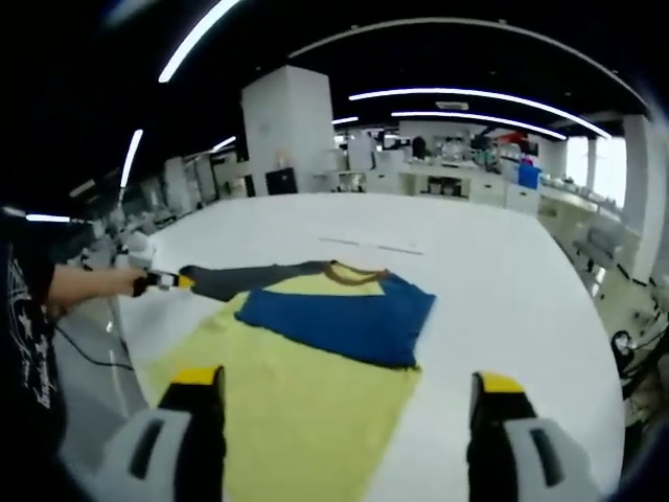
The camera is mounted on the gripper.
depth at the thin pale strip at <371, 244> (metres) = 0.56
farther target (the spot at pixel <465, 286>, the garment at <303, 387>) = spot at pixel <465, 286>
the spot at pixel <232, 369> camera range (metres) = 0.25
